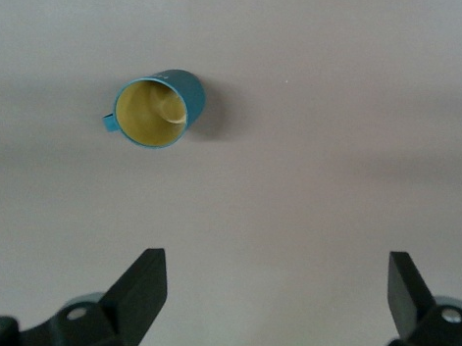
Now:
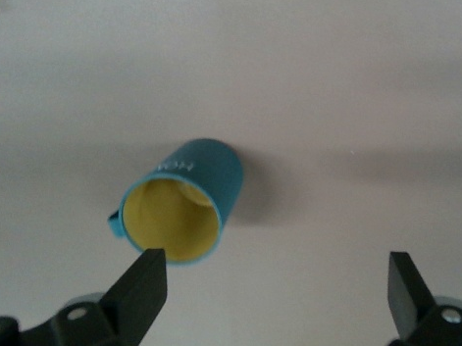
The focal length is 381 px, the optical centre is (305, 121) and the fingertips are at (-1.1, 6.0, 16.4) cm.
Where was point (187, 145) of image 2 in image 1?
[162, 71]
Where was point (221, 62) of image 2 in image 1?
[188, 9]
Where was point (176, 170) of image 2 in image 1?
[156, 77]
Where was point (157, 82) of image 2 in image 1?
[138, 24]
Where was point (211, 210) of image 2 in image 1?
[181, 112]
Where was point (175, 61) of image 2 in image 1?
[152, 8]
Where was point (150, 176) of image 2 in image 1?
[138, 79]
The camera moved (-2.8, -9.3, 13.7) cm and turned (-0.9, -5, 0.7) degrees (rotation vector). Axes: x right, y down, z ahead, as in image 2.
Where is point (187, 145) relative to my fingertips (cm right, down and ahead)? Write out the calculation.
Same point in image 1: (162, 71)
Lens distortion: small
With the camera's turn undone = (162, 71) rotated by (0.9, 5, -0.7) degrees = (198, 68)
Shift in y = 68 - 145 = -77 px
Pixels from centre = 68 - 121 = -53 px
Depth = (focal length * move down - pixels from centre * move ahead) / shift = (381 * (-9.3) - (-53) * 13.7) / (-77) = (-3543.3 - (-726.1)) / (-77) = -2817.2 / (-77) = 36.6 cm
Right of the camera = (x - centre x) * depth / focal length = (187 - 305) * 36.6 / 381 = -11.3 cm
Down from the camera = (y - centre y) * depth / focal length = (145 - 121) * 36.6 / 381 = 2.3 cm
From the fingertips = (right, down, depth) - fingertips = (-11.3, 2.3, 36.6) - (-1.1, 6.0, 16.4) = (-10.2, -3.7, 20.2) cm
Between the fingers? no
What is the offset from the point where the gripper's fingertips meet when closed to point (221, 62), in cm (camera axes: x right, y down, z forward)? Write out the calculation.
Same point in image 1: (188, 9)
Lens distortion: small
With the camera's turn undone = (188, 9) rotated by (0.9, 5, -0.7) degrees = (222, 6)
Shift in y = 6 - 62 = -56 px
Pixels from centre = 6 - 121 = -115 px
Depth = (focal length * move down - pixels from centre * move ahead) / shift = (381 * (-9.3) - (-115) * 13.7) / (-56) = (-3543.3 - (-1575.5)) / (-56) = -1967.8 / (-56) = 35.1 cm
Right of the camera = (x - centre x) * depth / focal length = (221 - 305) * 35.1 / 381 = -7.7 cm
Down from the camera = (y - centre y) * depth / focal length = (62 - 121) * 35.1 / 381 = -5.4 cm
From the fingertips = (right, down, depth) - fingertips = (-7.7, -5.4, 35.1) - (-1.1, 6.0, 16.4) = (-6.6, -11.4, 18.7) cm
Between the fingers? no
